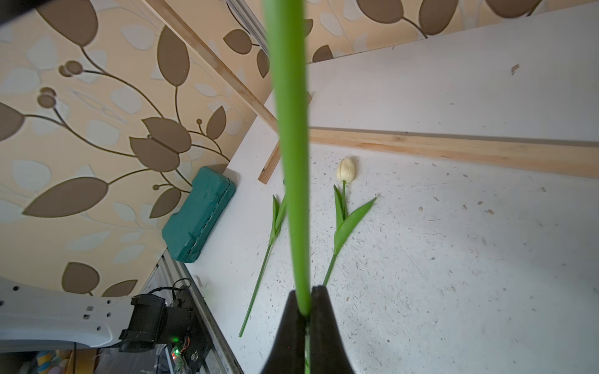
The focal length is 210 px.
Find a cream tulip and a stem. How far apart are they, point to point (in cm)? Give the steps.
Cream tulip: pixel (346, 170), depth ≈ 38.5 cm
Stem: pixel (254, 294), depth ≈ 41.8 cm
Difference across the image ≈ 28.9 cm
Depth difference = 41.8 - 38.5 = 3.3 cm
Total distance = √(difference across the image² + depth difference²) = √(28.9² + 3.3²) = 29.1 cm
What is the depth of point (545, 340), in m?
0.198
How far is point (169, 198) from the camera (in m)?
0.686
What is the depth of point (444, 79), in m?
0.380
